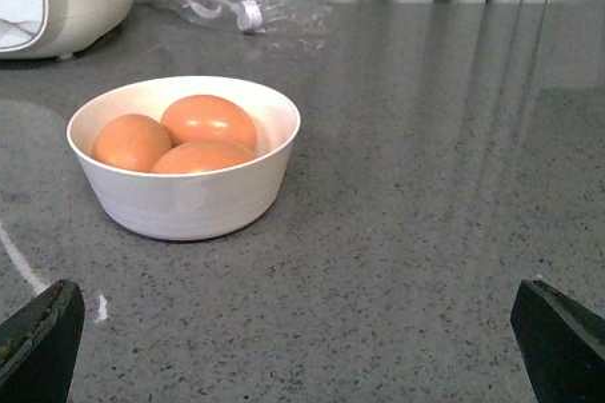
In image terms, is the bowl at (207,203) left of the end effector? Yep.
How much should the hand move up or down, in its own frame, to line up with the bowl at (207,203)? Down: 5.9 centimetres.
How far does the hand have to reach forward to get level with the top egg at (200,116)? 19.4 centimetres.
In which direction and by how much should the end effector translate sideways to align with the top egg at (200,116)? Left: 3.3 centimetres.
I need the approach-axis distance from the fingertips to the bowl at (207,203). 12.2 centimetres.
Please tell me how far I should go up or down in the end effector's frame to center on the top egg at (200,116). Down: 4.9 centimetres.
